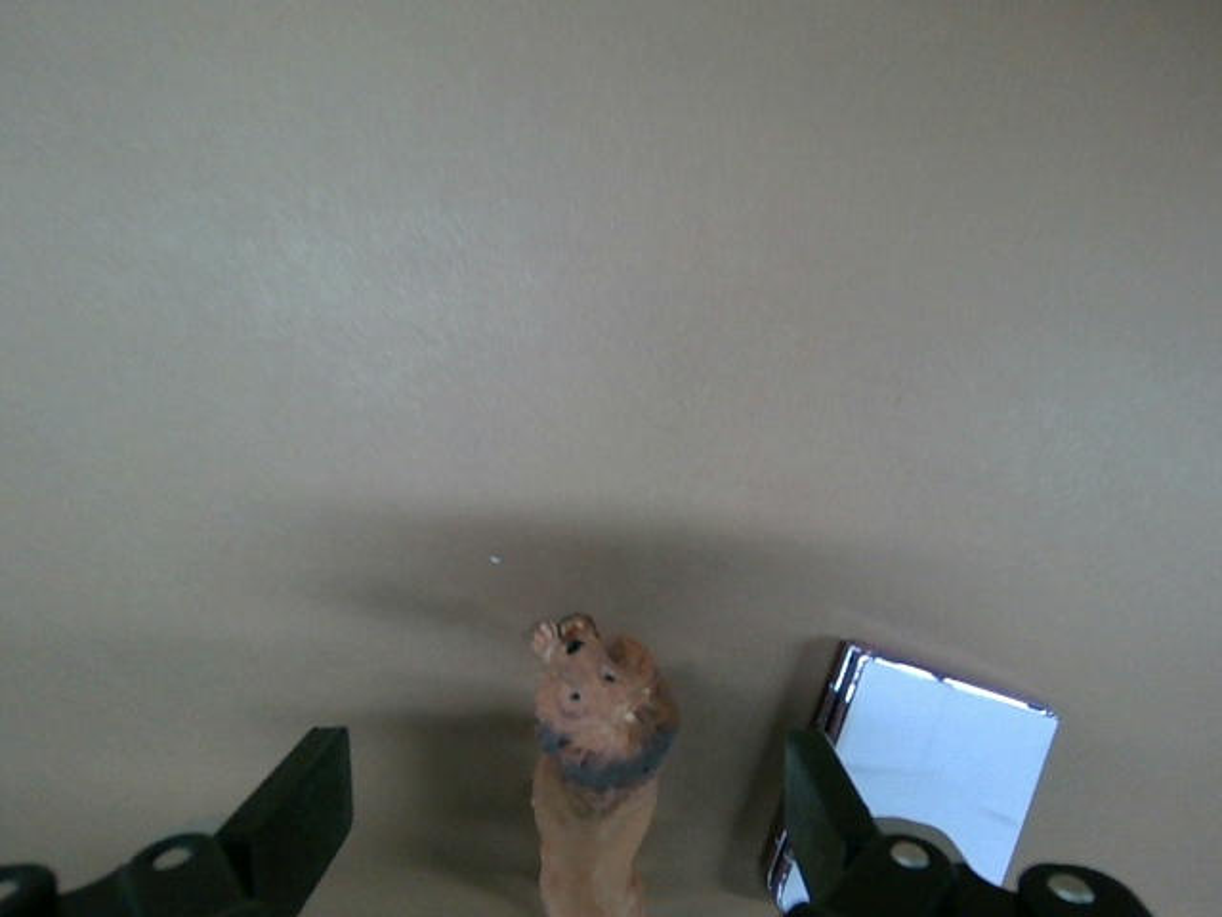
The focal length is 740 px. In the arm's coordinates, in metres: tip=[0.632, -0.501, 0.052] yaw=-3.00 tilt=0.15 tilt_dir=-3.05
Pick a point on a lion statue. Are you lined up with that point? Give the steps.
Lion statue: at (598, 763)
Going straight down, the gripper lands at: (570, 746)
Gap right in the image ≈ 0.005 m
Gap up in the image ≈ -0.001 m
Image right, in the arm's axes = (cos(yaw), sin(yaw)) = (cos(-3.00), sin(-3.00)) = (-0.990, -0.141)
Image up, in the arm's axes = (-sin(yaw), cos(yaw)) = (0.141, -0.990)
Move = gap right × image right + gap up × image up = 0.005 × (-0.990, -0.141) + (-0.001) × (0.141, -0.990) = (-0.005, 0.000) m
Target = tip + move = (0.632, -0.501) + (-0.005, 0.000) = (0.627, -0.501) m
Distance to move = √((-0.005)² + 0.000²) = 0.005 m
Lined up (within 0.02 m)? 0.005 < 0.02, so yes
